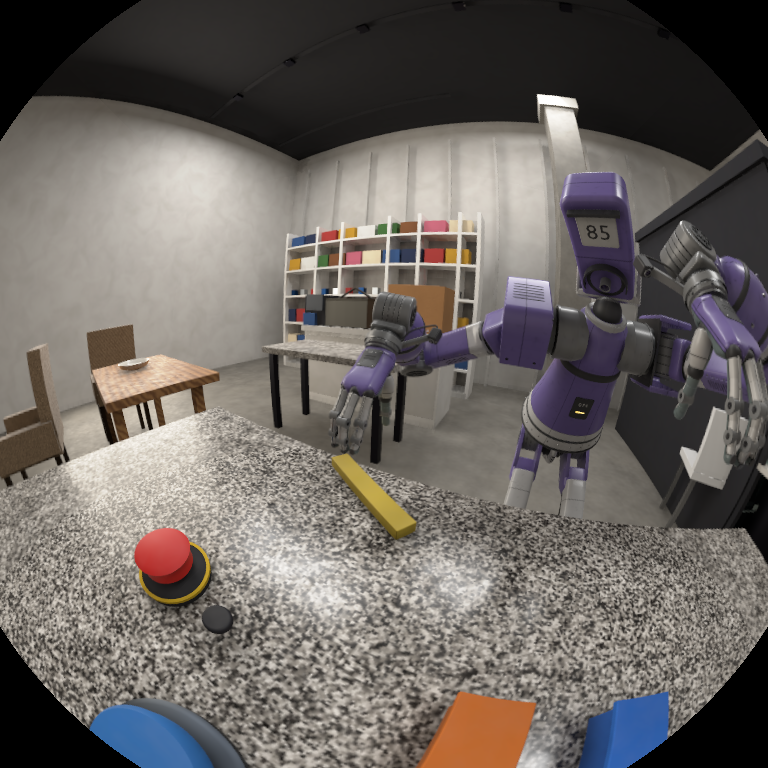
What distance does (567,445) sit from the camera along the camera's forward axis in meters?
0.65

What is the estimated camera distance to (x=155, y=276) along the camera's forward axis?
3.00 metres

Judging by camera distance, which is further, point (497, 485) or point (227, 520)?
point (497, 485)

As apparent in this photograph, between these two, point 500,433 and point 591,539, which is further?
point 500,433

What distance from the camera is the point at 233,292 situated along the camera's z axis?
447.9 cm

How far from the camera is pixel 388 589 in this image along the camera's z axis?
279 millimetres

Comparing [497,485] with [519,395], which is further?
[519,395]

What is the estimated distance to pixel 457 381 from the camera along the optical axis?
3843mm

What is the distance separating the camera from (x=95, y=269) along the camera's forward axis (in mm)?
2037

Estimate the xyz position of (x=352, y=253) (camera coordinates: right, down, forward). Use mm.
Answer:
(-472, -1955, 3770)

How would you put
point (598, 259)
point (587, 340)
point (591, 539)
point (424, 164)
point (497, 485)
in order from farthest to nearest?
point (424, 164) → point (497, 485) → point (587, 340) → point (598, 259) → point (591, 539)

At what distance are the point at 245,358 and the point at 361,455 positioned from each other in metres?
4.15

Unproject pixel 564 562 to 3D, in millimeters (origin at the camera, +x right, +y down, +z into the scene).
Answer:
(274, 271, 290)

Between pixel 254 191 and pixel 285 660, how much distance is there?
6298 mm

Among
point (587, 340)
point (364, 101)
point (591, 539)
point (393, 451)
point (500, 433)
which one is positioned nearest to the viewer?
point (591, 539)

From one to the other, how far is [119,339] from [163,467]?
2.35 m

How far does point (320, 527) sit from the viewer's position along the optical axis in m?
0.38

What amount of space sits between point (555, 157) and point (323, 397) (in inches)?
162.74

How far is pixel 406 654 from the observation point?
0.619 feet

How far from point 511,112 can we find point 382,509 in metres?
5.55

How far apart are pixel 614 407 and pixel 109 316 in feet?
25.73

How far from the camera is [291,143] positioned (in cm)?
398.3

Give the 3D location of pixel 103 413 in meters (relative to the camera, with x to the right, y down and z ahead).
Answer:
(-2.220, 0.233, 1.341)
